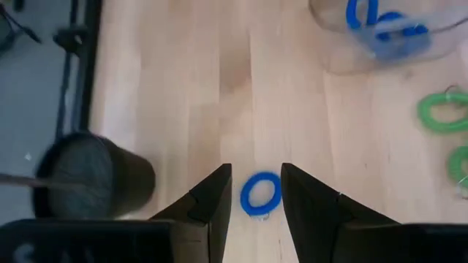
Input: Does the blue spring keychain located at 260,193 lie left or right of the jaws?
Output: right
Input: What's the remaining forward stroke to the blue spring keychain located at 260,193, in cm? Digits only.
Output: 15.1
